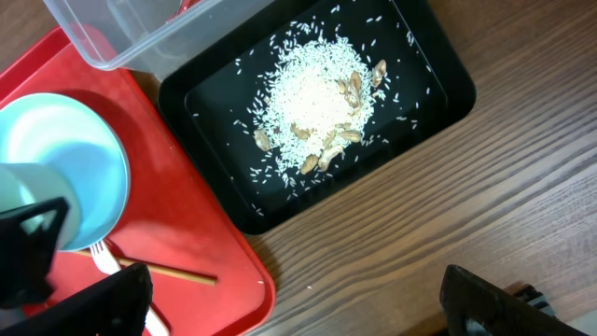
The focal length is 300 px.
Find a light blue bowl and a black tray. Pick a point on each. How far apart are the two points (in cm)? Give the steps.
Light blue bowl: at (57, 135), depth ≈ 35.6 cm
Black tray: at (203, 91), depth ≈ 33.9 cm
Offset across the image ≈ 18.6 cm
Depth offset = 35.6 - 33.9 = 1.7 cm
Distance = √(offset across the image² + depth offset²) = √(18.6² + 1.7²) = 18.7 cm
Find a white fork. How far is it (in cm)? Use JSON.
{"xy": [106, 262], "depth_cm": 36.7}
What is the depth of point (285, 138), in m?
0.34
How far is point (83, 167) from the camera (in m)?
0.36
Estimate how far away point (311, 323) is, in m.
0.37
